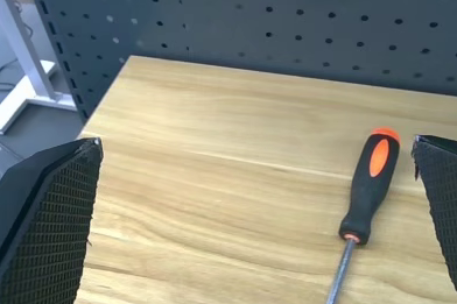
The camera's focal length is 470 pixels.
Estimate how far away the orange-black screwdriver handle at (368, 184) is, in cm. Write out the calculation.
Physical span: about 2.1 cm
Edge pixels: (353, 179), (386, 190)
Span in pixels = sqrt((386 - 353)^2 + (190 - 179)^2) = 35 px
Depth = focal length * physical span / span in pixels = 470 * 2.1 / 35 = 28.2 cm
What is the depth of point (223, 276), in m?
0.28
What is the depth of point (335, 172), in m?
0.33
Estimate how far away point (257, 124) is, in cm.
36.6
